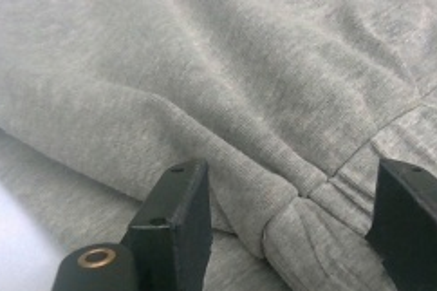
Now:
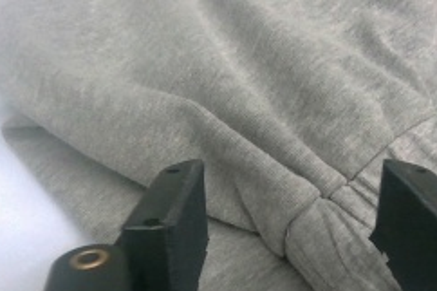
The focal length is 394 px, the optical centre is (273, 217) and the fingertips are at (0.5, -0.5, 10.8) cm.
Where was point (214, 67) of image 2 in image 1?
[183, 58]
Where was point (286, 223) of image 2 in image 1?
[261, 224]
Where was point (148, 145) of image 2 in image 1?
[114, 145]
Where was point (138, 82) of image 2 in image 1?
[104, 77]
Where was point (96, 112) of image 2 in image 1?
[56, 111]
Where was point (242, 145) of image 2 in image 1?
[213, 142]
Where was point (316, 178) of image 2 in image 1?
[294, 175]
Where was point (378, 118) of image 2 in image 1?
[359, 109]
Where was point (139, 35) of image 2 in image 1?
[105, 26]
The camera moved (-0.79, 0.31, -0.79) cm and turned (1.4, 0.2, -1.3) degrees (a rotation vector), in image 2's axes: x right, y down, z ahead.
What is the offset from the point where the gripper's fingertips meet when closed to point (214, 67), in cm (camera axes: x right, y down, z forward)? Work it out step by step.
In image 1: (183, 58)
Lens distortion: small
With the camera's turn undone = (183, 58) rotated by (-1.4, -0.2, 1.3) degrees = (186, 67)
Shift in x = 186 - 214 = -28 px
Pixels from centre = 186 - 273 = -87 px
Depth = (focal length * move right - pixels from centre * move ahead) / shift = (394 * (-0.79) - (-87) * (-0.79)) / (-28) = (-311.26 - 68.73) / (-28) = -379.99 / (-28) = 13.6 cm
Right of the camera = (x - centre x) * depth / focal length = (214 - 273) * 13.6 / 394 = -2.0 cm
Down from the camera = (y - centre y) * depth / focal length = (67 - 217) * 13.6 / 394 = -5.2 cm
From the fingertips = (right, down, depth) - fingertips = (-2.0, -5.2, 13.6) - (0.5, -0.5, 10.8) = (-2.5, -4.7, 2.8) cm
Is that point where the fingertips would close? no
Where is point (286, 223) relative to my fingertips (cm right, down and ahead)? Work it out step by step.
In image 1: (261, 224)
Lens distortion: small
With the camera's turn undone = (261, 224) rotated by (-1.4, -0.2, 1.3) degrees = (259, 233)
Shift in x = 259 - 286 = -27 px
Pixels from centre = 259 - 273 = -14 px
Depth = (focal length * move right - pixels from centre * move ahead) / shift = (394 * (-0.79) - (-14) * (-0.79)) / (-27) = (-311.26 - 11.06) / (-27) = -322.32 / (-27) = 11.9 cm
Right of the camera = (x - centre x) * depth / focal length = (286 - 273) * 11.9 / 394 = 0.4 cm
Down from the camera = (y - centre y) * depth / focal length = (223 - 217) * 11.9 / 394 = 0.2 cm
From the fingertips = (right, down, depth) - fingertips = (0.4, 0.2, 11.9) - (0.5, -0.5, 10.8) = (-0.1, 0.7, 1.1) cm
Is that point where the fingertips would close? maybe
